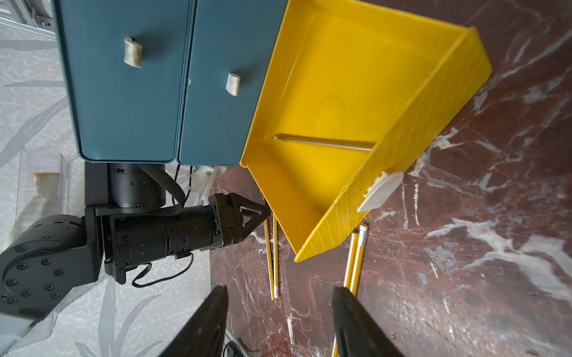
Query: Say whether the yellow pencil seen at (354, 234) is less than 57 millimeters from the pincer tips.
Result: No.
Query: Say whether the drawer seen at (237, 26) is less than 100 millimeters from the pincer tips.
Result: No.
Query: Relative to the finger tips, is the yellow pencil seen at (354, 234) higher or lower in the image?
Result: Higher.
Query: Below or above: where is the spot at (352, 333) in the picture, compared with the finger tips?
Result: Below.
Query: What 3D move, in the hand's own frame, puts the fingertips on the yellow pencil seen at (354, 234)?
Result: 77 millimeters to the right, 53 millimeters down and 100 millimeters forward.
